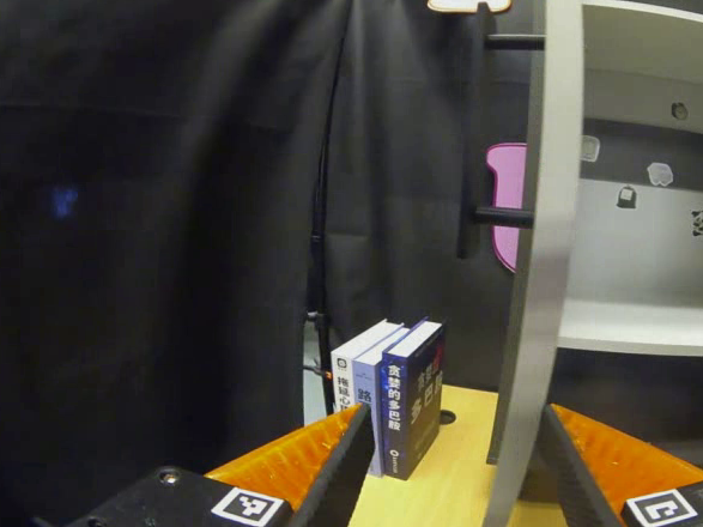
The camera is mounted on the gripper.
Give a pixel on a cabinet, and its distance along the optical axis in cm. If something is missing from the image, reply "unknown". [689, 167], 43 cm
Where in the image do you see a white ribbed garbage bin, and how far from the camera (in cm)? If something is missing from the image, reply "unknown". unknown
